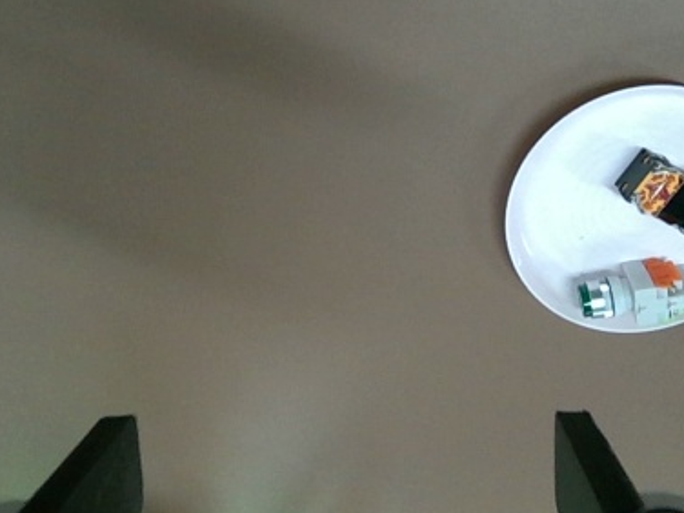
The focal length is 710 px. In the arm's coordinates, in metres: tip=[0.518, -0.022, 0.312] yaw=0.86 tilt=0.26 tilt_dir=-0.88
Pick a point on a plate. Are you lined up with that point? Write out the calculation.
Plate: at (573, 226)
Where the gripper would land: (392, 82)
Error right in the picture: about 0.126 m
Error up in the picture: about -0.103 m
Picture right, in the arm's axes = (cos(yaw), sin(yaw)) = (cos(0.86), sin(0.86)) = (0.652, 0.758)
Picture up, in the arm's axes = (-sin(yaw), cos(yaw)) = (-0.758, 0.652)
Move = error right * picture right + error up * picture up = 0.126 * (0.652, 0.758) + (-0.103) * (-0.758, 0.652) = (0.160, 0.028) m
Target = tip + move = (0.518, -0.022) + (0.160, 0.028) = (0.678, 0.006) m
Distance to move = sqrt(0.160^2 + 0.028^2) = 0.162 m
Lined up (within 0.02 m)? 0.162 >= 0.02, so no
